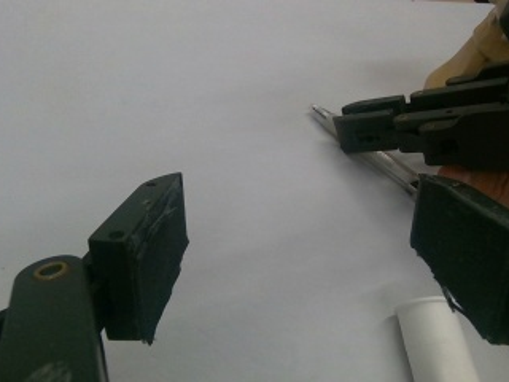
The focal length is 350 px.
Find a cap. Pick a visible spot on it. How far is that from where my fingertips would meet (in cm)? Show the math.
Where the fingertips would meet: at (294, 197), depth ≈ 11.2 cm
Cap: at (435, 341), depth ≈ 13.7 cm
Ahead = object depth - fingertip depth = 13.7 - 11.2 = 2.5 cm
Right of the fingertips ≈ 5.8 cm
Down from the fingertips ≈ 5.8 cm
Distance = √(ahead² + right² + down²) = √(2.5² + 5.8² + 5.8²) = 8.6 cm
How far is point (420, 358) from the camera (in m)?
0.138
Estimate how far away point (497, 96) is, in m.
0.181
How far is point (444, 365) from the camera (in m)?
0.132
